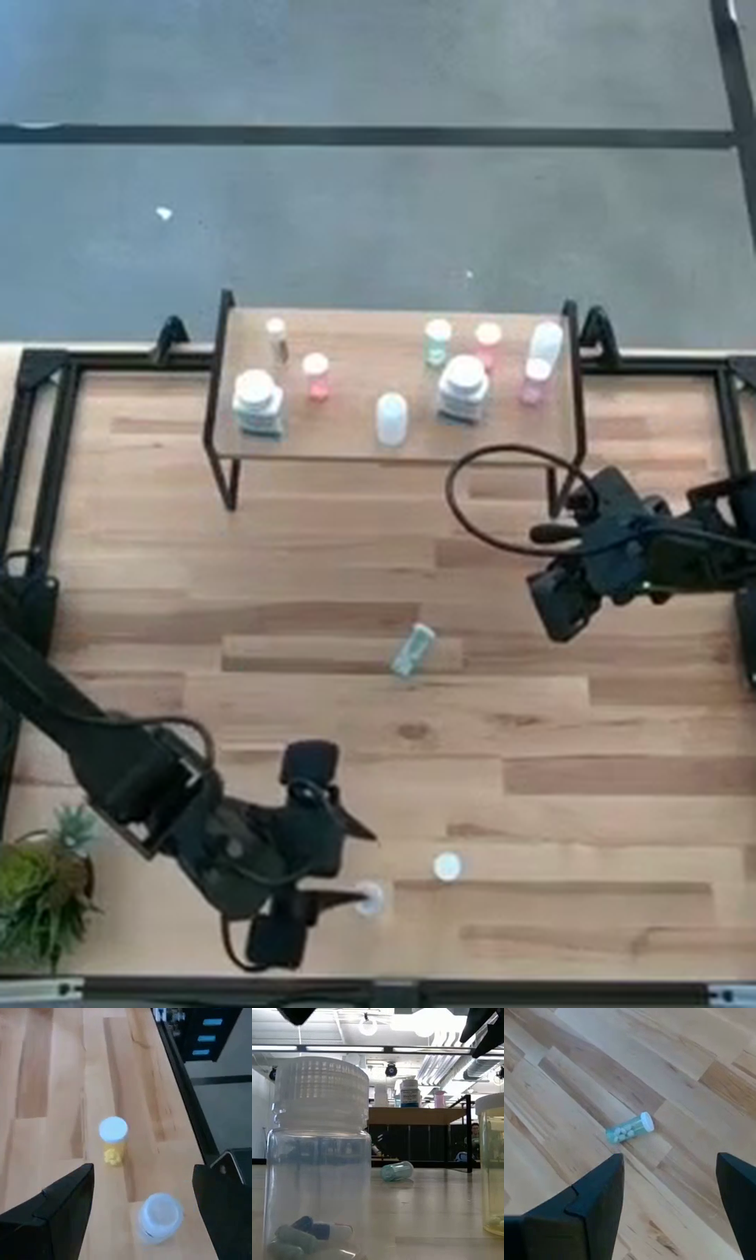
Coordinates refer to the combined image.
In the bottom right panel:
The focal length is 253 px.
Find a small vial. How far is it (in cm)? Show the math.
Position in the image: (629, 1129)
Endpoints: (608, 1140), (652, 1119)
Span in pixels = sqrt((652 - 608)^2 + (1140 - 1119)^2) = 49 px
True span: about 6.7 cm
Distance = focal length * true span / span in pixels = 253 * 6.7 / 49 = 34.6 cm
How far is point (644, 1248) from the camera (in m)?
0.31
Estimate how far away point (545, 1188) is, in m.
0.37
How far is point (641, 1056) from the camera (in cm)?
37.2
